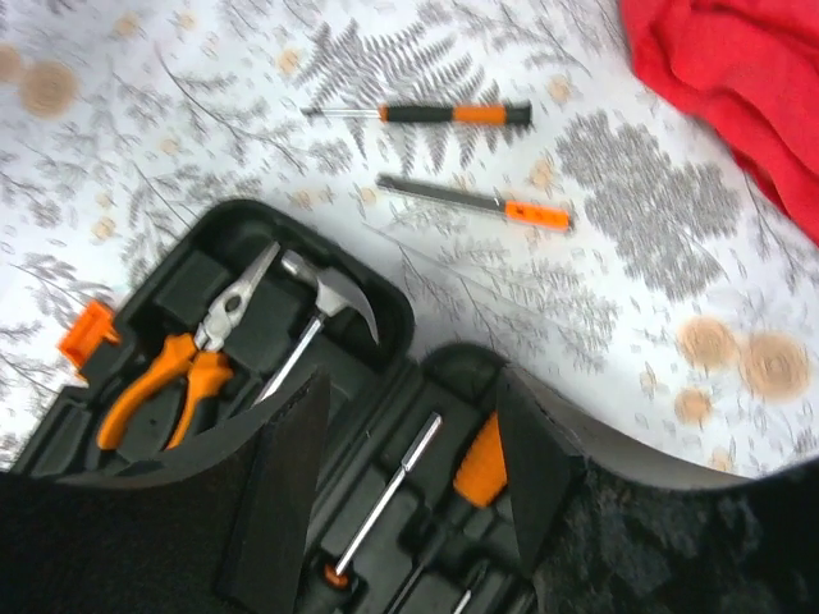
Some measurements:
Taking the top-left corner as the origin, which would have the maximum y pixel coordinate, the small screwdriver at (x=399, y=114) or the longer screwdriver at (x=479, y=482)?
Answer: the longer screwdriver
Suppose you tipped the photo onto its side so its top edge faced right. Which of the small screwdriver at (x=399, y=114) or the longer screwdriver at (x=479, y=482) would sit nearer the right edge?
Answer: the small screwdriver
